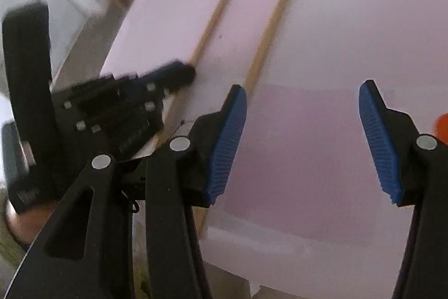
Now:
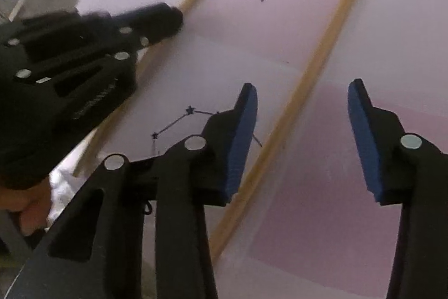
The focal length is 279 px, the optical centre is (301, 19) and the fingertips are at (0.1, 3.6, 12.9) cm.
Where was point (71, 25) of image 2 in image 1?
[109, 87]
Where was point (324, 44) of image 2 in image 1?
[259, 58]
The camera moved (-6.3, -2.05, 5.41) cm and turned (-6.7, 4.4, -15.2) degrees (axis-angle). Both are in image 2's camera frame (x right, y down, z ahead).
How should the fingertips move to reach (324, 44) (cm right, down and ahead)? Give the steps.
Match in image 1: (259, 58)
Lens distortion: small
Without the rotation = (259, 58) rotated by (6.7, -4.4, 15.2) degrees = (233, 11)
Shift in x = 233 - 324 = -91 px
Pixels from centre = 233 - 301 = -68 px
Depth = (focal length * move right - pixels from centre * move ahead) / shift = (279 * (-6.3) - (-68) * 5.41) / (-91) = (-1757.7 - (-367.88)) / (-91) = -1389.82 / (-91) = 15.3 cm
Right of the camera = (x - centre x) * depth / focal length = (324 - 301) * 15.3 / 279 = 1.3 cm
Down from the camera = (y - centre y) * depth / focal length = (44 - 19) * 15.3 / 279 = 1.4 cm
From the fingertips = (right, down, depth) - fingertips = (1.3, 1.4, 15.3) - (0.1, 3.6, 12.9) = (1.2, -2.2, 2.4) cm
Between the fingers? no
